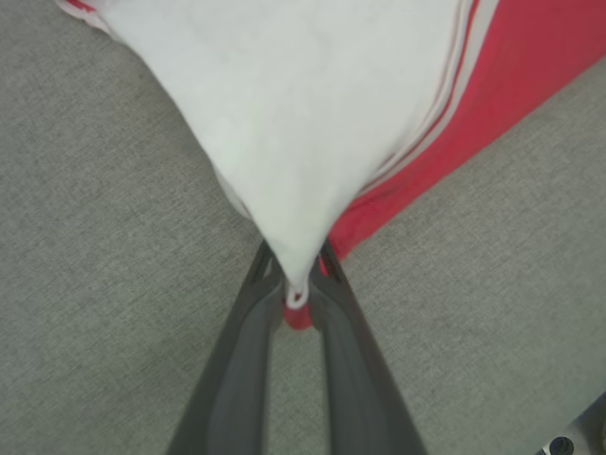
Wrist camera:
**depth from camera for the spot at pixel (428, 243)
(1) 13.5 cm
(2) 8.7 cm**
(1)

**How far is the spot at pixel (551, 67) from me, looking through this camera?
(1) 13.2 cm
(2) 26.5 cm
(3) 6.5 cm**
(1)

**How far from the camera would you say the spot at pixel (100, 151) is?
(1) 12.3 cm
(2) 18.8 cm**
(1)

**Please tell me the depth of the spot at pixel (516, 165) as seen from the camera.
(1) 6.4 cm
(2) 13.8 cm**
(2)

**How far does the spot at pixel (428, 243) sit from the spot at pixel (584, 146)?
(1) 19.4 cm
(2) 8.6 cm
(3) 12.9 cm**
(2)

**Taking depth into account, what's the distance between the spot at pixel (516, 165) and the spot at pixel (106, 23)?
(1) 4.5 cm
(2) 18.9 cm
(3) 9.2 cm
(4) 2.2 cm**
(2)

